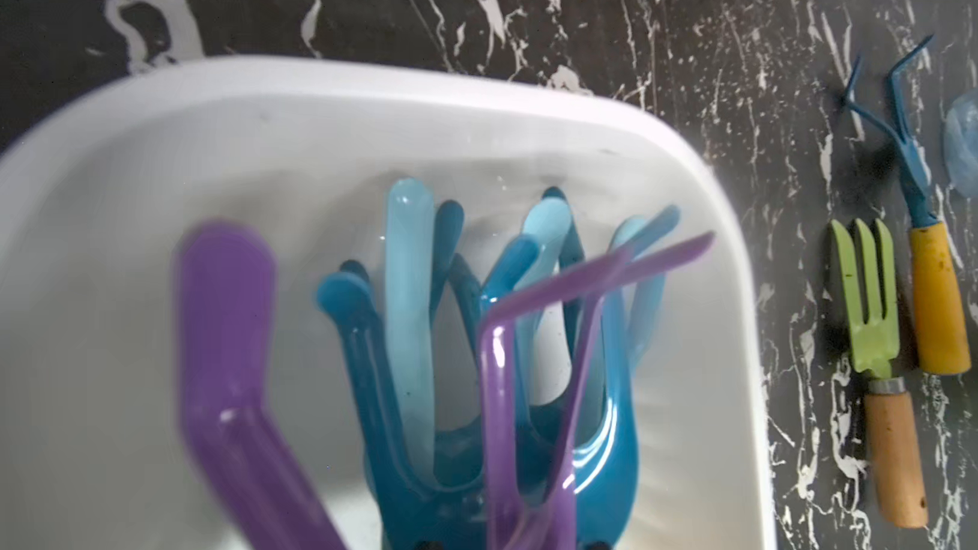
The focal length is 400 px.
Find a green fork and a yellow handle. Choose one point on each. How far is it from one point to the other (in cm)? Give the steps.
Green fork: pixel (875, 335), depth ≈ 25.4 cm
Yellow handle: pixel (939, 317), depth ≈ 27.1 cm
Gap across the image ≈ 5.9 cm
Depth gap = 27.1 − 25.4 = 1.7 cm
Distance = √(gap across the image² + depth gap²) = √(5.9² + 1.7²) = 6.1 cm
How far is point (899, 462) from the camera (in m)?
0.247
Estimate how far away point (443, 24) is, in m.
0.142
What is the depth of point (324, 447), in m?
0.125
